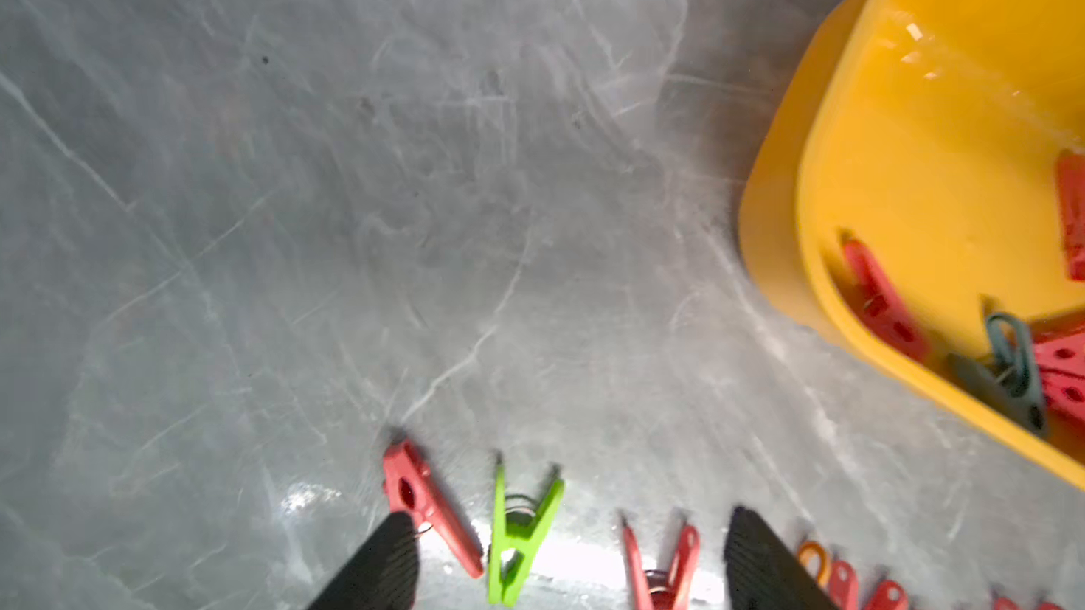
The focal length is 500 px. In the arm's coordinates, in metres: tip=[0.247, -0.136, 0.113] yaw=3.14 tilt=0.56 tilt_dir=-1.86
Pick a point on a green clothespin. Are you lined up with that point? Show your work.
Green clothespin: pixel (518, 537)
Going straight down, the gripper lands at: (536, 406)
Error right in the picture: about -0.007 m
Error up in the picture: about -0.044 m
Picture right, in the arm's axes = (cos(yaw), sin(yaw)) = (cos(3.14), sin(3.14)) = (-1.000, 0.002)
Picture up, in the arm's axes = (-sin(yaw), cos(yaw)) = (-0.002, -1.000)
Move = error right * picture right + error up * picture up = -0.007 * (-1.000, 0.002) + (-0.044) * (-0.002, -1.000) = (0.007, 0.044) m
Target = tip + move = (0.247, -0.136) + (0.007, 0.044) = (0.254, -0.092) m
Distance to move = sqrt(0.007^2 + 0.044^2) = 0.045 m
Lined up (within 0.02 m)? 0.045 >= 0.02, so no
